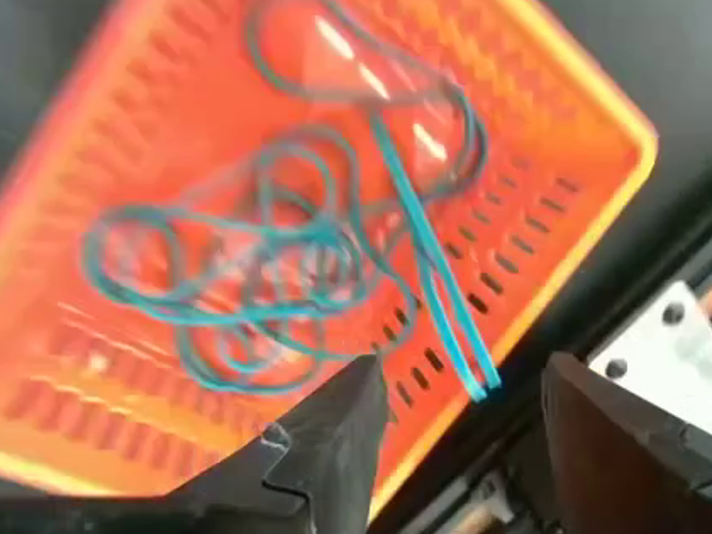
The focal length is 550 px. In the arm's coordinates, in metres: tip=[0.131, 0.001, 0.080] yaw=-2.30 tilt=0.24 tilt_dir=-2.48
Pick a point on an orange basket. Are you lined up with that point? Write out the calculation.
Orange basket: at (41, 392)
Spot straight below the gripper: (393, 251)
Gap right in the image ~ -0.099 m
Gap up in the image ~ -0.017 m
Image right, in the arm's axes = (cos(yaw), sin(yaw)) = (cos(-2.30), sin(-2.30)) = (-0.666, -0.746)
Image up, in the arm's axes = (-sin(yaw), cos(yaw)) = (0.746, -0.666)
Move = gap right * image right + gap up * image up = -0.099 * (-0.666, -0.746) + (-0.017) * (0.746, -0.666) = (0.053, 0.085) m
Target = tip + move = (0.131, 0.001) + (0.053, 0.085) = (0.184, 0.086) m
Length of the move = sqrt(0.053**2 + 0.085**2) = 0.100 m
Lined up (within 0.02 m)? 0.100 >= 0.02, so no
